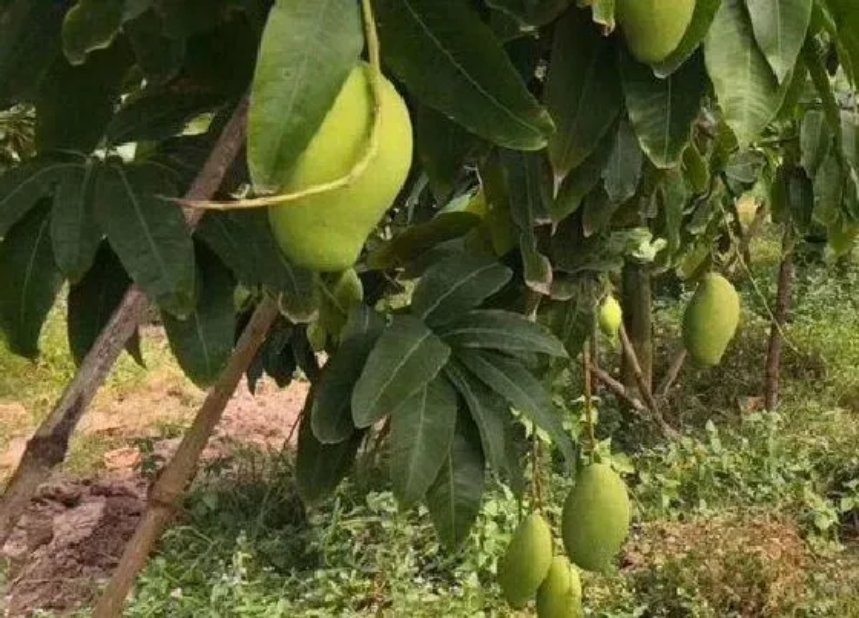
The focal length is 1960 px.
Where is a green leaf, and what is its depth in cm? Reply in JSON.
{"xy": [580, 91], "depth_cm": 188.9}
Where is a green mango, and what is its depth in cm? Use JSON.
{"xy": [330, 161], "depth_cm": 150.8}
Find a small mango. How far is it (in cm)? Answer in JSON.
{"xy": [595, 517], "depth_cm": 235.8}
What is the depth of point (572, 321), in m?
2.481
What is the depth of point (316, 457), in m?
2.169
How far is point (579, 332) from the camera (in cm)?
249.0
